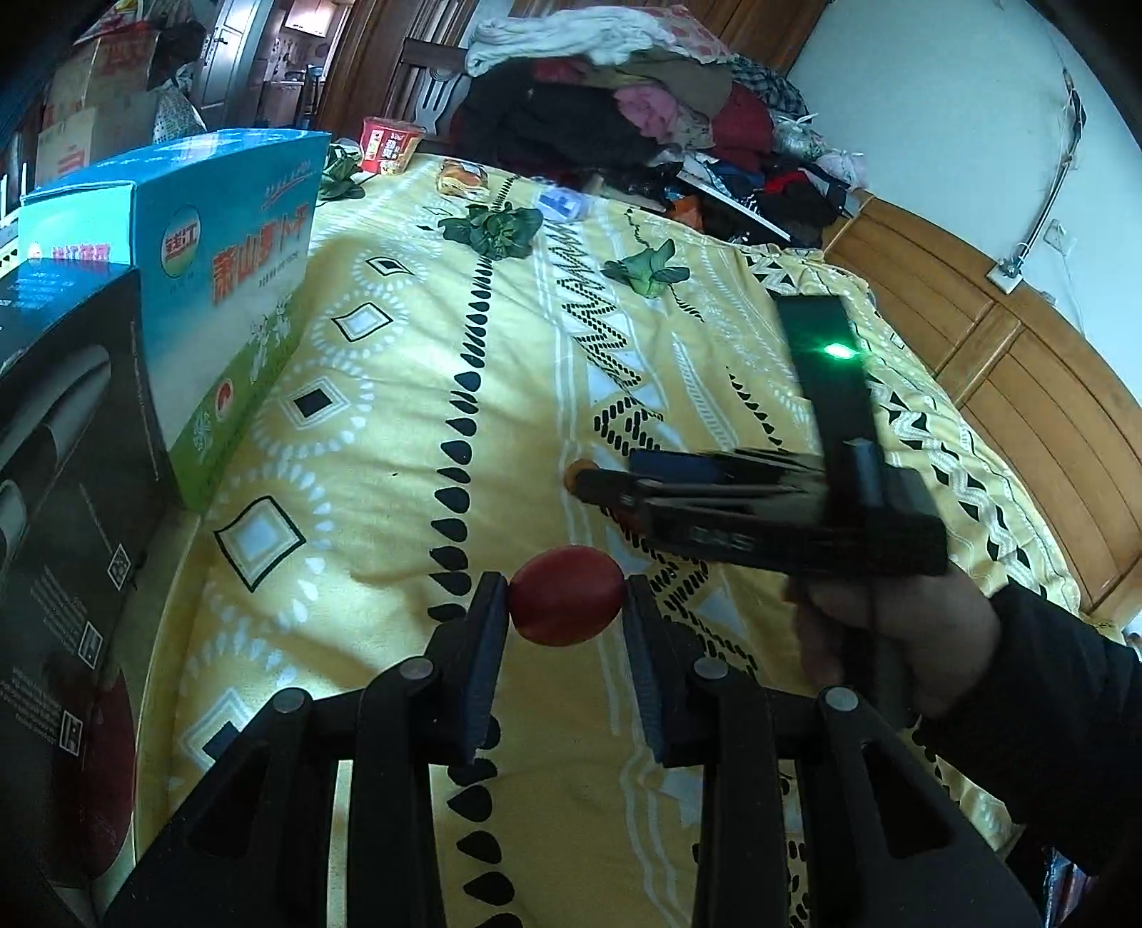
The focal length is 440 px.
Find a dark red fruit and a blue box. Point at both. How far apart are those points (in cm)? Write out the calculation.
Dark red fruit: pixel (569, 591), depth ~ 10.8 cm
Blue box: pixel (228, 262), depth ~ 12.3 cm
Offset in the image plane ~ 18.3 cm
Depth offset = 12.3 - 10.8 = 1.5 cm
Distance = sqrt(offset in the image plane**2 + depth offset**2) = sqrt(18.3**2 + 1.5**2) = 18.4 cm
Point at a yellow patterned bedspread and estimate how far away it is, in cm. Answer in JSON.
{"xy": [402, 462], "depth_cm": 21.8}
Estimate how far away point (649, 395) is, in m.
0.375
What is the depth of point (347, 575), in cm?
15.3
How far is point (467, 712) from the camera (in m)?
0.069
